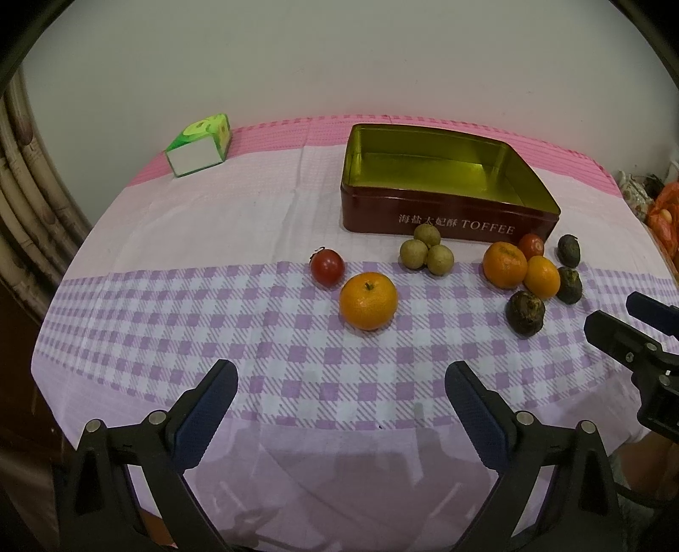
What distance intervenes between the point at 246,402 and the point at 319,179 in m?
0.269

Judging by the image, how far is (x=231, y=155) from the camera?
0.394 meters

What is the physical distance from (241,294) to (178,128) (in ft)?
1.796

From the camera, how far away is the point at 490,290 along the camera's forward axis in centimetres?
20.4

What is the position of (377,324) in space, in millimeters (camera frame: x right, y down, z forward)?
(26, 26, 177)

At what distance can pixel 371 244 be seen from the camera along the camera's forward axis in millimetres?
241

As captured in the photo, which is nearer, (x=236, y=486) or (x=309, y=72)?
(x=236, y=486)

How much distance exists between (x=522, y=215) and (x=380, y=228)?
5.68 inches

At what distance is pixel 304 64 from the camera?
0.371 m

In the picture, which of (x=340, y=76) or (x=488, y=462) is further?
(x=340, y=76)

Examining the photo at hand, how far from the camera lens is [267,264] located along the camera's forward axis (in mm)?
234

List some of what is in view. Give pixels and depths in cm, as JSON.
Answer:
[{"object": "green tissue box", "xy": [200, 145], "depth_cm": 33.9}, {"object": "checked tablecloth", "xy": [212, 306], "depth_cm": 21.0}]

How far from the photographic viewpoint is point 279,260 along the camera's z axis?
0.236 m

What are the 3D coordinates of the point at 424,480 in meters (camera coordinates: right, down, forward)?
(0.053, 0.122, 0.125)

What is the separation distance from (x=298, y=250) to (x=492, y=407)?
0.684ft

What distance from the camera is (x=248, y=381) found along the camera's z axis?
171 mm

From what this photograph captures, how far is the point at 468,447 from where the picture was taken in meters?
0.134

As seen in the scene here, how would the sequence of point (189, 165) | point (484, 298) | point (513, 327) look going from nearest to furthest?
1. point (513, 327)
2. point (484, 298)
3. point (189, 165)
